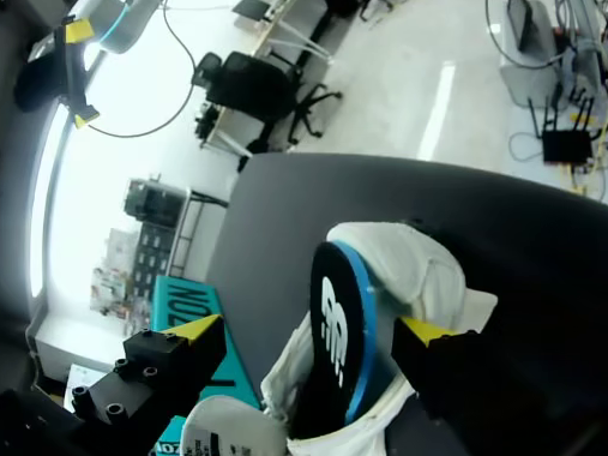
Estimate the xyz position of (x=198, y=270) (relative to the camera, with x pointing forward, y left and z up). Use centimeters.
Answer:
(292.4, 130.9, -52.8)

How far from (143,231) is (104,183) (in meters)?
0.769

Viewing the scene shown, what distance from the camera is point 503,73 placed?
505mm

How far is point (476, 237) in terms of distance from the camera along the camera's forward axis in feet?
0.510

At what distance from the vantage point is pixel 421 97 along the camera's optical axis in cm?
115.6

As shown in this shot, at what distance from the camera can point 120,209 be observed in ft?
7.487

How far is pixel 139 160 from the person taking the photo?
88.21 inches

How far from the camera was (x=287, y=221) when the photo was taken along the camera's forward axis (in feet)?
1.327

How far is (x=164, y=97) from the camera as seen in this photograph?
2.157 m

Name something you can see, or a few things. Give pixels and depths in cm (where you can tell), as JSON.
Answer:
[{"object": "insole", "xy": [341, 331]}, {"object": "shoe", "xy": [408, 271], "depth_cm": 10.7}]

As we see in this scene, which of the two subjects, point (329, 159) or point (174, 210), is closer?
point (329, 159)

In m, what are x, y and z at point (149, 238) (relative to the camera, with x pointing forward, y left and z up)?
(2.238, 1.576, -0.106)

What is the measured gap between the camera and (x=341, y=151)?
65.00 inches

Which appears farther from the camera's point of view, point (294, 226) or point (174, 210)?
point (174, 210)

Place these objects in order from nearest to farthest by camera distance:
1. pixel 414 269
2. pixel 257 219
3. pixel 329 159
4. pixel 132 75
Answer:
pixel 414 269
pixel 329 159
pixel 257 219
pixel 132 75

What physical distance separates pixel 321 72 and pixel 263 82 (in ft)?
3.372

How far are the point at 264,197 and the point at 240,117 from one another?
2403 millimetres

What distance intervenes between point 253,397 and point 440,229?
36.8 cm
